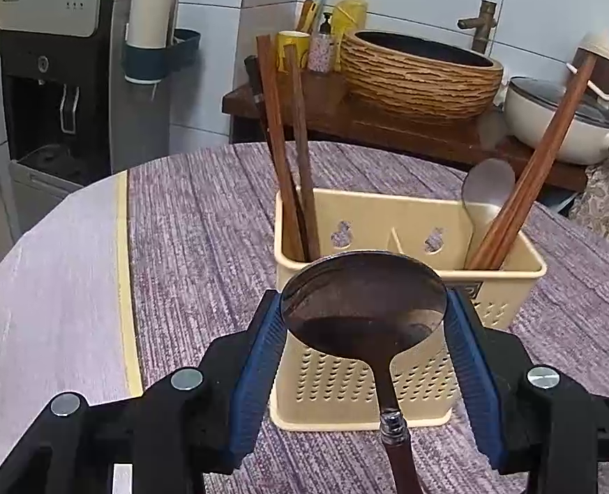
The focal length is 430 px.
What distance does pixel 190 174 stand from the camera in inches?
21.49

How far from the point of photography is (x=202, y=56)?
874 millimetres

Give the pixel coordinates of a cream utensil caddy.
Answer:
(363, 381)

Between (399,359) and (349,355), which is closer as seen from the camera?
(349,355)

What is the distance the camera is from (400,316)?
117 millimetres

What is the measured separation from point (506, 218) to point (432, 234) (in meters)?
0.05

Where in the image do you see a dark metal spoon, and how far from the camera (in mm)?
(363, 299), 115 mm

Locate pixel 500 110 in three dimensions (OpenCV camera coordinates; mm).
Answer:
(516, -356, 1006)

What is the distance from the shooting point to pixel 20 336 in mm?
299

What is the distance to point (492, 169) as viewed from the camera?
0.769 ft

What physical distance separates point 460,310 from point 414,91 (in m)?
0.76

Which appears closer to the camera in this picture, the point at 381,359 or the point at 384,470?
the point at 381,359

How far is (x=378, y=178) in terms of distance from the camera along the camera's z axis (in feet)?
1.99

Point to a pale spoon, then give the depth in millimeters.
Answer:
[486,186], 238 millimeters

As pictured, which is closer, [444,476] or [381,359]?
[381,359]

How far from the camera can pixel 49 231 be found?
40.7 cm

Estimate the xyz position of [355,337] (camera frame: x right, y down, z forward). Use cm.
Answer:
(1.4, 2.6, 12.1)

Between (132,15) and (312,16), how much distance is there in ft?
1.91

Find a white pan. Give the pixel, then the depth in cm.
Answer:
[534,122], 74.4 cm

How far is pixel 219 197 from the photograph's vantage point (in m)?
0.51

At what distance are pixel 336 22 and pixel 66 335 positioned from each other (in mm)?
1032

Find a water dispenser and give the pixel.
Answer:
[70, 68]

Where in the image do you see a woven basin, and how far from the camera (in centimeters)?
(418, 76), 75.3 centimeters
